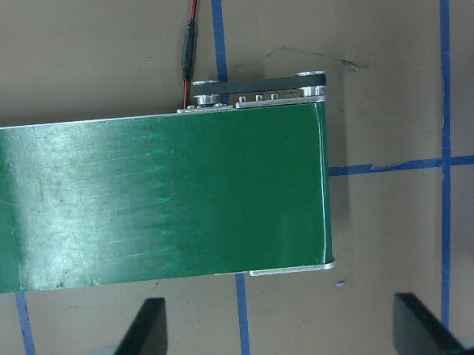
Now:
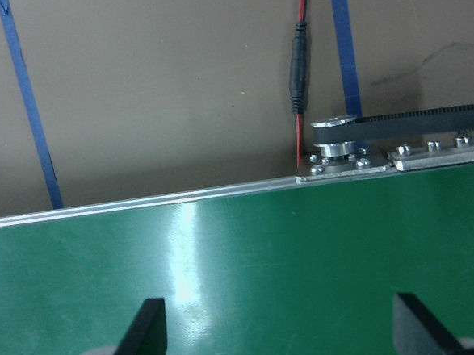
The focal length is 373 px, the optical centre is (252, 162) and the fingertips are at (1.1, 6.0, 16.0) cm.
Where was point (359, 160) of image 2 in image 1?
[217, 103]
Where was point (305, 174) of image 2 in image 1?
[183, 108]
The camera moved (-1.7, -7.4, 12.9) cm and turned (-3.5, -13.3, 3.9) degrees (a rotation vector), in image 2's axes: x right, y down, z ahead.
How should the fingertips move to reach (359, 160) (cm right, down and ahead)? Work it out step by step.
Same point in image 1: (217, 103)
Lens distortion: small
Without the rotation = (217, 103) rotated by (3.5, 13.3, -3.9) degrees = (299, 79)
Parallax in y = 79 - 160 = -81 px
Pixels from centre = 79 - 162 = -83 px
Depth = (focal length × move down - pixels from centre × move ahead) / parallax = (373 × (-7.4) - (-83) × 12.9) / (-81) = (-2760.2 - (-1070.7)) / (-81) = -1689.5 / (-81) = 20.9 cm
Right of the camera = (x - centre x) × depth / focal length = (359 - 252) × 20.9 / 373 = 6.0 cm
Down from the camera = (y - centre y) × depth / focal length = (160 - 162) × 20.9 / 373 = -0.1 cm
Offset = (right, down, depth) - fingertips = (6.0, -0.1, 20.9) - (1.1, 6.0, 16.0) = (4.9, -6.1, 4.9) cm
Would closing now pinch that exact spot? no
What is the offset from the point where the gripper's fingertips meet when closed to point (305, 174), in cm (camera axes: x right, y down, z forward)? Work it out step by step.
Same point in image 1: (183, 108)
Lens distortion: small
Without the rotation = (183, 108) rotated by (3.5, 13.3, -3.9) degrees = (266, 87)
Parallax in y = 87 - 174 = -87 px
Pixels from centre = 87 - 162 = -75 px
Depth = (focal length × move down - pixels from centre × move ahead) / parallax = (373 × (-7.4) - (-75) × 12.9) / (-87) = (-2760.2 - (-967.5)) / (-87) = -1792.7 / (-87) = 20.6 cm
Right of the camera = (x - centre x) × depth / focal length = (305 - 252) × 20.6 / 373 = 2.9 cm
Down from the camera = (y - centre y) × depth / focal length = (174 - 162) × 20.6 / 373 = 0.7 cm
Offset = (right, down, depth) - fingertips = (2.9, 0.7, 20.6) - (1.1, 6.0, 16.0) = (1.8, -5.3, 4.6) cm
Would closing now pinch that exact spot? no
